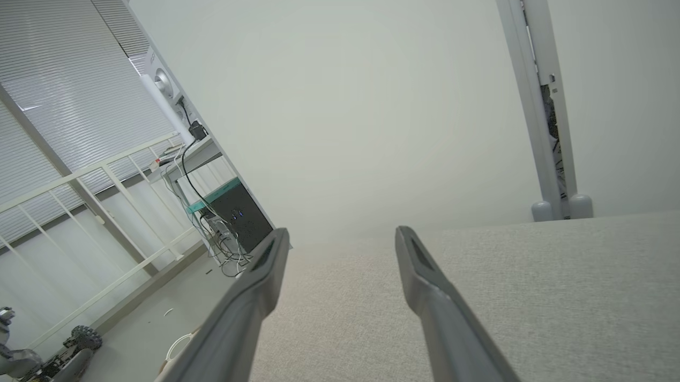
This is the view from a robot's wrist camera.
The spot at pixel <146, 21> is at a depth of 83 centimetres.
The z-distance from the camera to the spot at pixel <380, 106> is 63 centimetres.
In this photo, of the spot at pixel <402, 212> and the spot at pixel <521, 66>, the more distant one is the spot at pixel <402, 212>.
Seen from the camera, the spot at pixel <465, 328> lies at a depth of 7 centimetres.
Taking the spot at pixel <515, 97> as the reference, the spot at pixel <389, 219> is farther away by 30 centimetres.
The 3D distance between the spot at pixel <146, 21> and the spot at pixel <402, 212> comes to 102 centimetres.
